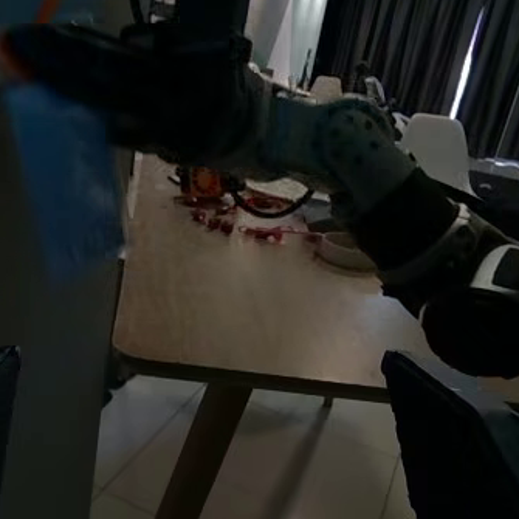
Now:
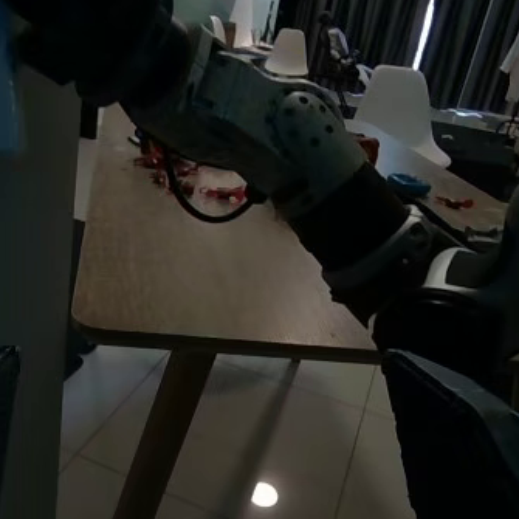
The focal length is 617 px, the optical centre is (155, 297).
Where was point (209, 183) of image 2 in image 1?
[248, 222]
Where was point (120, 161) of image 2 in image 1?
[160, 199]
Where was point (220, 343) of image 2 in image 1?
[258, 377]
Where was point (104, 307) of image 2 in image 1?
[144, 338]
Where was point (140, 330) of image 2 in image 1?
[179, 362]
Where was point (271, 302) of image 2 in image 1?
[310, 341]
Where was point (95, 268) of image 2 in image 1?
[136, 300]
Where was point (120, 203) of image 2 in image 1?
[160, 239]
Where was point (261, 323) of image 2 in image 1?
[299, 360]
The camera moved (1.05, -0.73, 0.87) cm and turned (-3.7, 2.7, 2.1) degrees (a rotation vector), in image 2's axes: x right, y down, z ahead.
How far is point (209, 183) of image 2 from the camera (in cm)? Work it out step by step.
Match in image 1: (248, 222)
Lens distortion: small
Without the rotation = (248, 222) rotated by (3.7, -2.7, -2.1) degrees = (216, 179)
Disparity in x = 216 − 209 = 7 px, too small to triangulate
Depth ≈ 90.1 cm
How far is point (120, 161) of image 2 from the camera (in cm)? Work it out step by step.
Match in image 1: (160, 199)
Lens distortion: small
Without the rotation = (160, 199) rotated by (3.7, -2.7, -2.1) degrees = (126, 158)
Disparity in x = 126 − 120 = 6 px, too small to triangulate
Depth ≈ 96.3 cm
